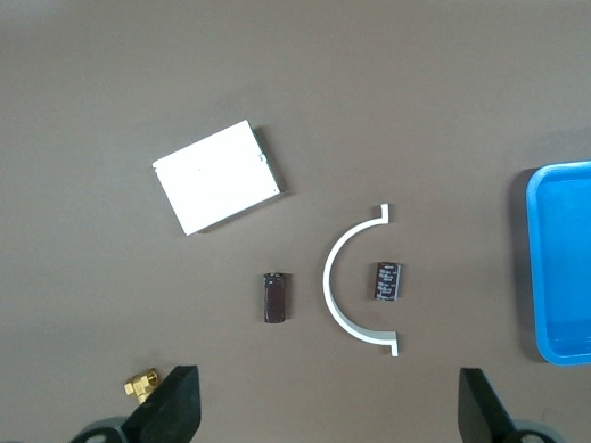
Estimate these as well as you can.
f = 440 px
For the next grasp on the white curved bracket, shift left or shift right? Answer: Right.
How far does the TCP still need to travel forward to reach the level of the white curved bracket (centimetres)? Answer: About 40.4 cm.
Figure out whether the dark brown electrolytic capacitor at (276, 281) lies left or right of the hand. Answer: Left.
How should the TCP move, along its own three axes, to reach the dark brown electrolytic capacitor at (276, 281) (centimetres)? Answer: 9.4 cm to the left, 4.7 cm down, 40.2 cm forward.
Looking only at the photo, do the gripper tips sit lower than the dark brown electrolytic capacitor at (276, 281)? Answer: Yes.
